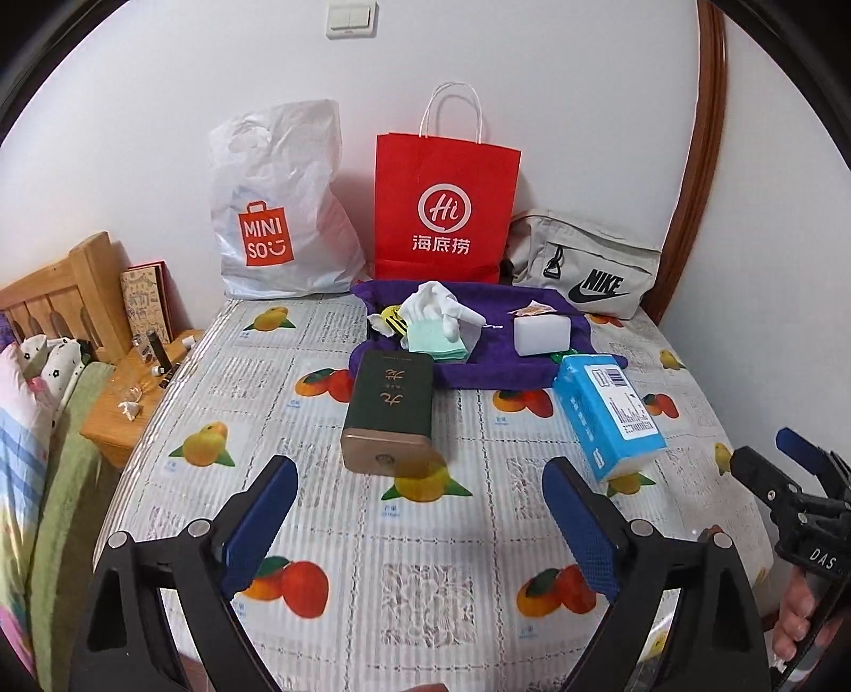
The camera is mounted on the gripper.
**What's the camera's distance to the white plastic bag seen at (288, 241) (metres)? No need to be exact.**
0.42 metres

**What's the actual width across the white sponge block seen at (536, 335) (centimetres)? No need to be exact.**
6 centimetres

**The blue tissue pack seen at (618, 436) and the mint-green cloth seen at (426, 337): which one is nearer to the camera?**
the blue tissue pack

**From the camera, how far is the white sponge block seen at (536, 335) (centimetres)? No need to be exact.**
43 centimetres

